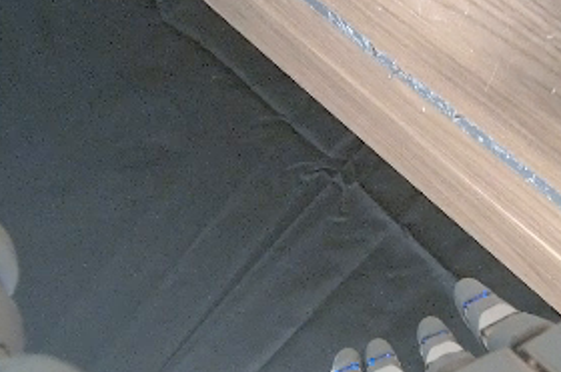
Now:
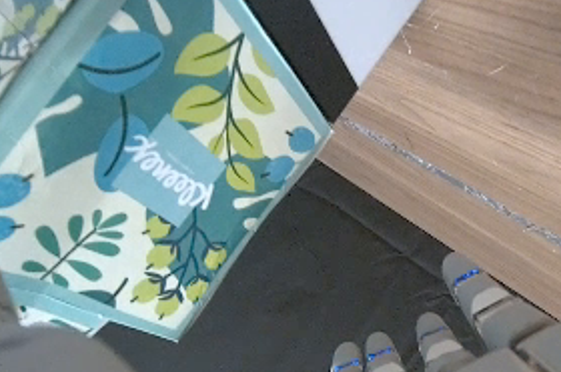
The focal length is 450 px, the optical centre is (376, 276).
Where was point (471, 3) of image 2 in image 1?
out of view
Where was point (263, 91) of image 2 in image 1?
out of view
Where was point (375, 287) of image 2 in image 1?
[249, 151]
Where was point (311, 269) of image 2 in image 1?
[176, 123]
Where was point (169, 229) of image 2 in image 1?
out of view
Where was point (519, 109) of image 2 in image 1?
out of view
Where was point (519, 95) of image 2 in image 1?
out of view
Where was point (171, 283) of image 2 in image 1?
out of view
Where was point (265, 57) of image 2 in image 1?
out of view
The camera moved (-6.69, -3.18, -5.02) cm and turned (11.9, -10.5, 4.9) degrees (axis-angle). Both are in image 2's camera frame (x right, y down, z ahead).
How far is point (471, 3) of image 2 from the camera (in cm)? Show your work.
Match in image 1: out of view, so can't triangulate
Estimated depth ≈ 21.8 cm
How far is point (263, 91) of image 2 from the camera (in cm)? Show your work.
Match in image 1: out of view, so can't triangulate
Estimated depth ≈ 19.0 cm
